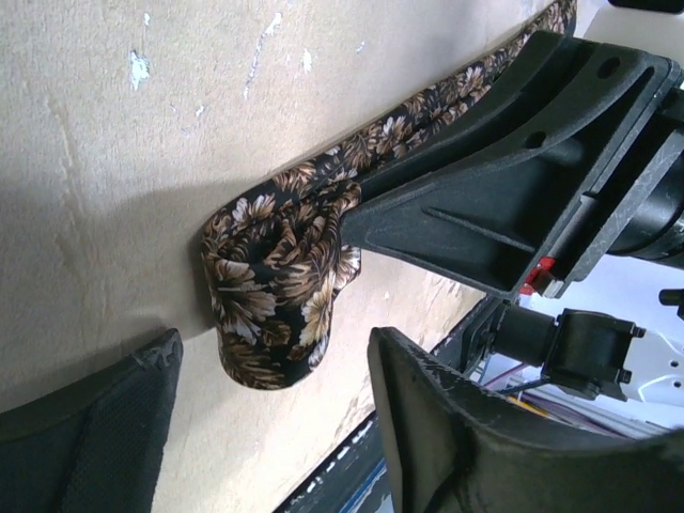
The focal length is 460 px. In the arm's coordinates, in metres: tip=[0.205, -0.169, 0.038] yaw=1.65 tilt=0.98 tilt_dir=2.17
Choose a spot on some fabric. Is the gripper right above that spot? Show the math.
Fabric: at (280, 266)
Spot straight below the gripper: (284, 338)
Error right in the image: about 0.001 m
Error up in the image: about 0.025 m
Image right, in the arm's axes = (cos(yaw), sin(yaw)) = (cos(1.65), sin(1.65)) = (-0.079, 0.997)
Image up, in the arm's axes = (-sin(yaw), cos(yaw)) = (-0.997, -0.079)
Move = error right * image right + error up * image up = 0.001 * (-0.079, 0.997) + 0.025 * (-0.997, -0.079) = (-0.025, -0.001) m
Target = tip + move = (0.205, -0.169) + (-0.025, -0.001) = (0.180, -0.170) m
Length of the move = sqrt((-0.025)^2 + (-0.001)^2) = 0.025 m
Lined up (within 0.02 m)? 0.025 >= 0.02, so no
